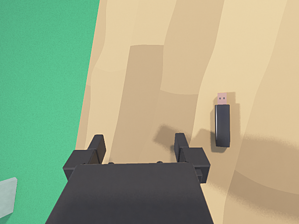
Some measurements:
How do the spot at (109, 12) and the plug located at (222, 121) compare, which is closer to the camera?
the plug located at (222, 121)
Between the spot at (19, 116) and the spot at (292, 220), how far is it in mm?
2690 millimetres
The spot at (292, 220) vs the spot at (19, 116), which is nearer the lens?
the spot at (292, 220)
I'd like to know the distance between the spot at (141, 104) and the plug located at (222, 121). [mm]
99 millimetres
Measure the spot at (23, 57) to the spot at (14, 171), straight line. [mm]
1590 millimetres
Distance of the spot at (141, 104) from the lens in mm?
196 millimetres
Depth ordering question: the spot at (71, 18) in front of the spot at (14, 171) relative to the camera? (Y/N)
Y
